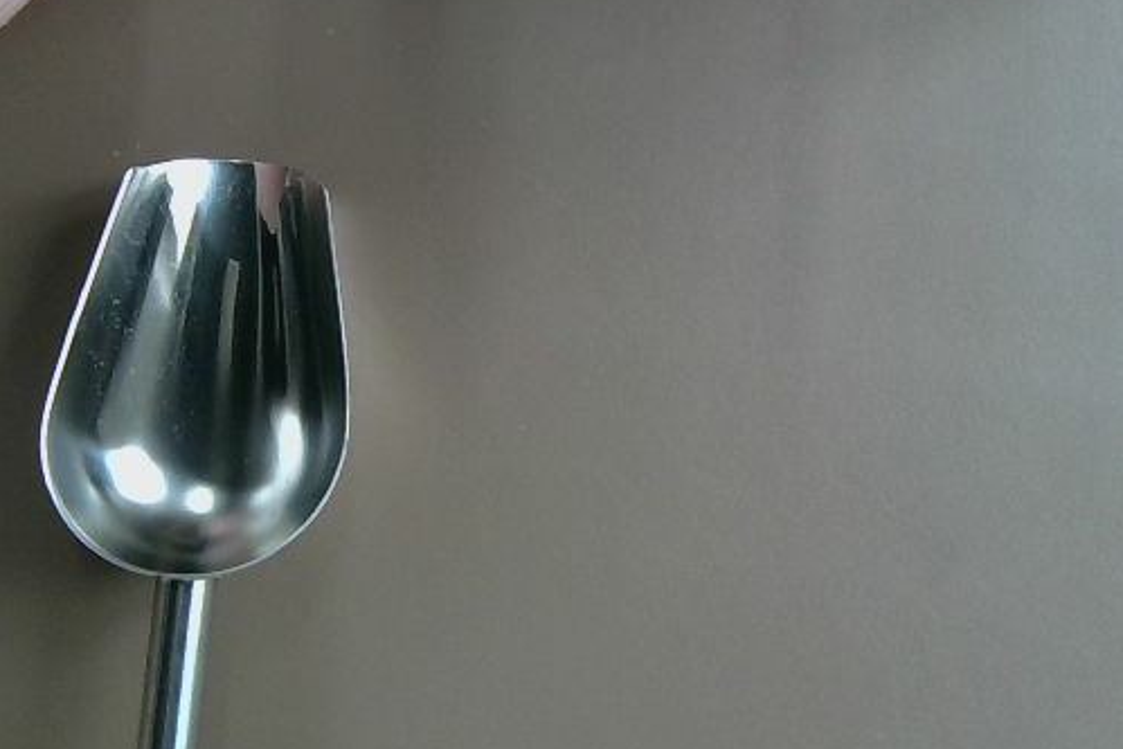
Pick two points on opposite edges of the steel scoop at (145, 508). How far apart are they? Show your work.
Actual span ~ 7.8 cm
Edges: (44, 475), (275, 552)
Span in the image = sqrt((275 - 44)**2 + (552 - 475)**2) = 243 px
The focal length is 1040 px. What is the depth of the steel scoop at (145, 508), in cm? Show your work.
Distance from the camera = focal length * actual span / span in the image = 1040 * 7.8 / 243 = 33.4 cm
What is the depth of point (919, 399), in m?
0.390
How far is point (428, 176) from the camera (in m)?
0.386
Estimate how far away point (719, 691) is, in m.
0.383
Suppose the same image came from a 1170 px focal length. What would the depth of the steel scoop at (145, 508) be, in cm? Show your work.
Distance from the camera = focal length * actual span / span in the image = 1170 * 7.8 / 243 = 37.6 cm
